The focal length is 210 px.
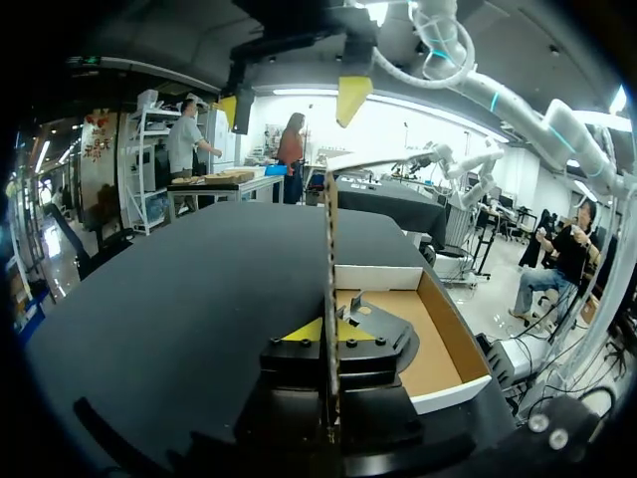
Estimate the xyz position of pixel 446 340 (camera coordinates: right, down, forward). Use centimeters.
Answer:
(13.6, 10.7, 19.5)

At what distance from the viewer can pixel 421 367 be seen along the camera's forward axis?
170mm

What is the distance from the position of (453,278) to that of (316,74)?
14.561 ft

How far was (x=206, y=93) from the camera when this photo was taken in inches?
115.48

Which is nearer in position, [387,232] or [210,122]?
[387,232]

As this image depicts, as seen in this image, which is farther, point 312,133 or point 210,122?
point 312,133

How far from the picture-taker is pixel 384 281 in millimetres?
290

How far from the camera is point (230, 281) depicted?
0.298 m

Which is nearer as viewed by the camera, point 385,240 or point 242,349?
point 242,349

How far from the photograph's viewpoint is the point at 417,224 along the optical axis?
118.0 centimetres

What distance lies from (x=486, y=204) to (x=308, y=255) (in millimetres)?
2081

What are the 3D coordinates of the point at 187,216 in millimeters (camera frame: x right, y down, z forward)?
(-460, -98, 572)

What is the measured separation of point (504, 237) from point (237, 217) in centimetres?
518.9

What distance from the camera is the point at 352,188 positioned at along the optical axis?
1.261 m

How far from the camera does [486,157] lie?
1.009 m

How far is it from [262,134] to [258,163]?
0.893 metres

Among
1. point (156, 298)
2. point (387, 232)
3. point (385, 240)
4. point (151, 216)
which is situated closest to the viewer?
point (156, 298)

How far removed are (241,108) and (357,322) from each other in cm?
24.9

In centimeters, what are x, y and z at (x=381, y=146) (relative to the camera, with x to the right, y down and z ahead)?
(120.6, -223.0, 421.2)

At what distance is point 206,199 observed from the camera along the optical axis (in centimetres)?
324.9

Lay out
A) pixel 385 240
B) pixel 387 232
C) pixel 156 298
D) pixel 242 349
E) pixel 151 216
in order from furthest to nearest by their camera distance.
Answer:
pixel 151 216 > pixel 387 232 > pixel 385 240 > pixel 156 298 > pixel 242 349

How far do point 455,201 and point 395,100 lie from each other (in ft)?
10.472

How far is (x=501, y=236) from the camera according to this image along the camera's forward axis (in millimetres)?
3583
